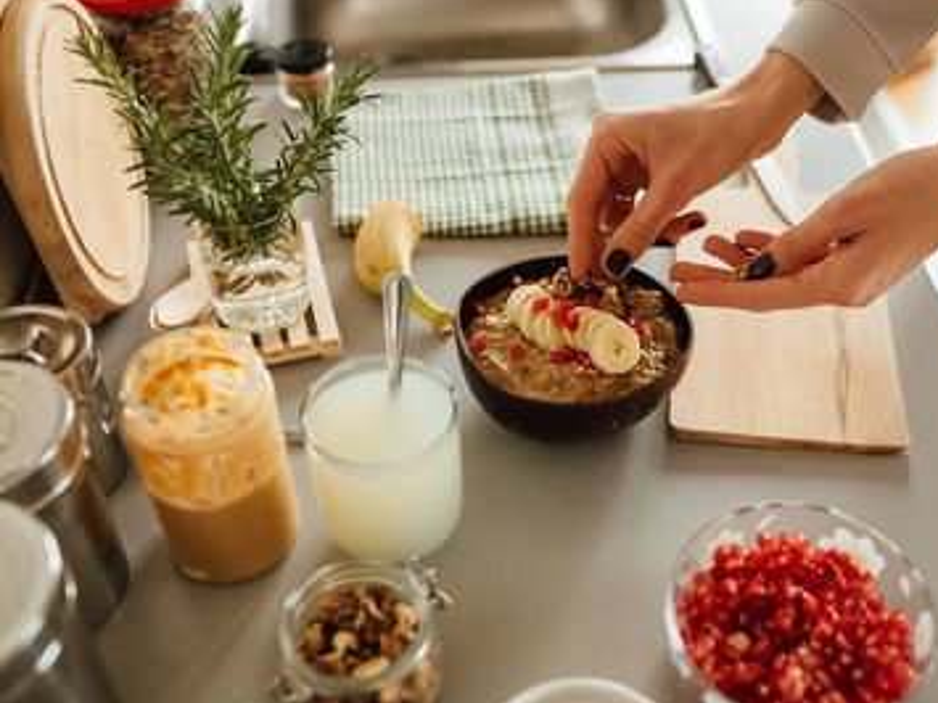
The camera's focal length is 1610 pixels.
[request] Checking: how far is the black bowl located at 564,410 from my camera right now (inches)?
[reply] About 33.1 inches.
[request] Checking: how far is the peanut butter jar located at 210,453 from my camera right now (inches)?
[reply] About 29.2 inches.
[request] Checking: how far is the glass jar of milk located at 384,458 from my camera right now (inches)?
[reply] About 31.6 inches.
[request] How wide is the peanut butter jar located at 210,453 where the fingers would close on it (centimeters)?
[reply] About 6.9 centimeters.
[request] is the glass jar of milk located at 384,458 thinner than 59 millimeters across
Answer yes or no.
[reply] No.
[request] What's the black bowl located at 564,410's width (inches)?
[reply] About 4.5 inches.
